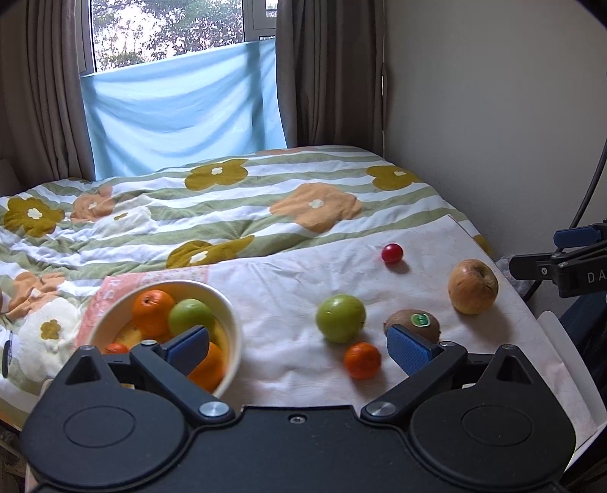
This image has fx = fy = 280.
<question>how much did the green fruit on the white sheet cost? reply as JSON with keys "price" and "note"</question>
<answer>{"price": null, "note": "can't tell the price from the photo"}</answer>
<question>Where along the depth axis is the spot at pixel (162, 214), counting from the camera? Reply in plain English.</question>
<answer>The range from the camera to the spot at pixel (162, 214) is 34.9 in.</answer>
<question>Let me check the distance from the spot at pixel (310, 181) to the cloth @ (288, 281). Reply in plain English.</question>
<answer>The segment joining the spot at pixel (310, 181) and the cloth @ (288, 281) has a length of 28.6 in.</answer>
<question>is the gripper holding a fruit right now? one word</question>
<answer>No</answer>
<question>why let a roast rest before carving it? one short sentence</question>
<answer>Resting helps the meat hold on to its juices when it's cut.</answer>
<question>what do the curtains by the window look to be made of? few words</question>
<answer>Woven fabric</answer>
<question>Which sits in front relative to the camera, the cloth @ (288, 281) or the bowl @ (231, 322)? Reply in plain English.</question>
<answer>The cloth @ (288, 281) and the bowl @ (231, 322) differ in depth, and the closer of them is the bowl.</answer>
